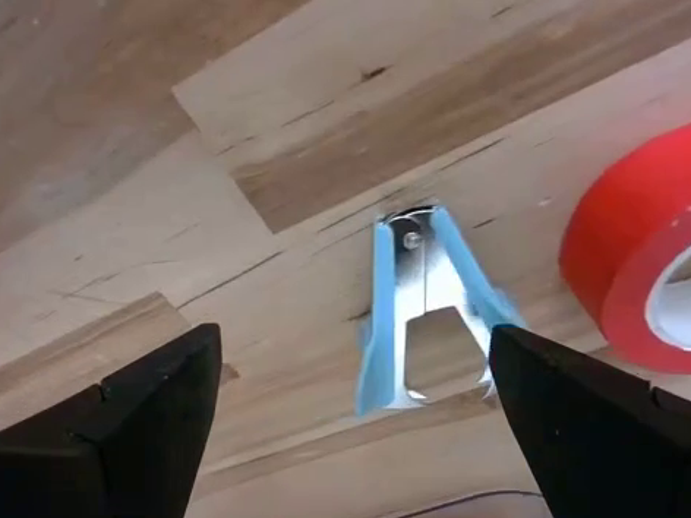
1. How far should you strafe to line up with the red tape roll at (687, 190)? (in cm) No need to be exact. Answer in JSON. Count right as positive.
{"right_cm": 7}
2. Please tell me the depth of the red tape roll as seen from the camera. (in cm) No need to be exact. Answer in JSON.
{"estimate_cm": 10}
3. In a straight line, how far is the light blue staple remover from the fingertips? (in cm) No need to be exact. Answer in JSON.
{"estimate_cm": 4}
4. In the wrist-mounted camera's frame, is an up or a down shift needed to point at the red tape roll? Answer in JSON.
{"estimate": "up"}
